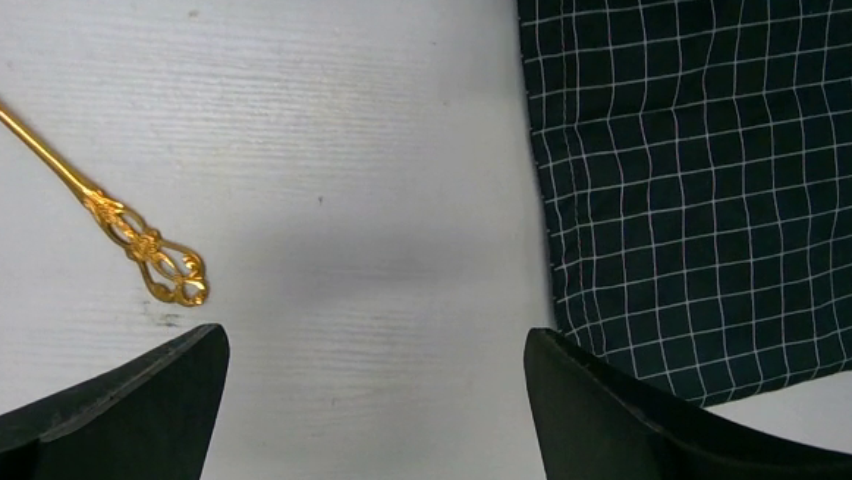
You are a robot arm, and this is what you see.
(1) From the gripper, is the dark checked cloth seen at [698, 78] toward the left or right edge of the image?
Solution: right
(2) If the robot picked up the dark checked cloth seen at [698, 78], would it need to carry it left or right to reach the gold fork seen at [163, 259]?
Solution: left
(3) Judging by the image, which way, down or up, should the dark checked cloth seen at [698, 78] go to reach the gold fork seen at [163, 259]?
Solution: down
